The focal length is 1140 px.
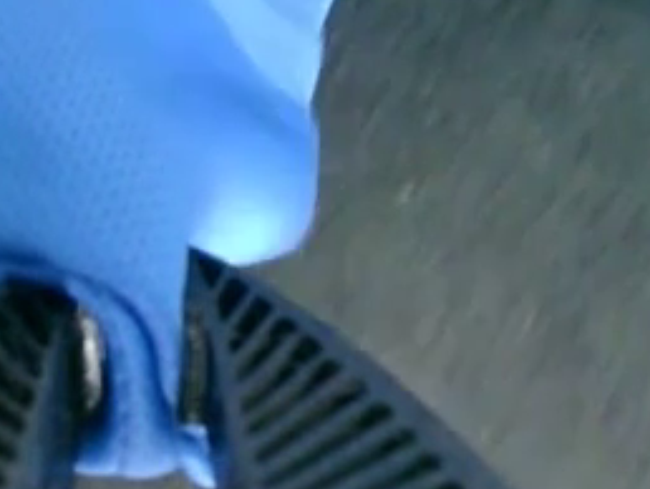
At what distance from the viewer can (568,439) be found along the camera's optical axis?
0.246 m

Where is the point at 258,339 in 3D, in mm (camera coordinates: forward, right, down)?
(113, -7, 9)

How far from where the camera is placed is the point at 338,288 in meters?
0.228

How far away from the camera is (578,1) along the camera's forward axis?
0.777 feet

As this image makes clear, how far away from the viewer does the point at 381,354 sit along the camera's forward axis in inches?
9.16

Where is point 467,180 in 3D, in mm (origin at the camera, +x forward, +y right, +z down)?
(234, 28, -13)

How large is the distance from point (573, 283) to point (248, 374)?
0.480 ft

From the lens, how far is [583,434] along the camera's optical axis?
0.811ft

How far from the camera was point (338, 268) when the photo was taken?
0.228 m

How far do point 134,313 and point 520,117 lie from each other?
0.436 ft

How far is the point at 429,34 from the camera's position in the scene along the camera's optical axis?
0.228 m

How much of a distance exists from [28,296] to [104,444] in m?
0.018

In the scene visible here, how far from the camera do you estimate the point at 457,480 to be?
9.7 cm

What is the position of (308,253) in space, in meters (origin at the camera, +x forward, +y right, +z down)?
(0.226, -0.003, 0.002)

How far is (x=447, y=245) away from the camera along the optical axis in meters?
0.234
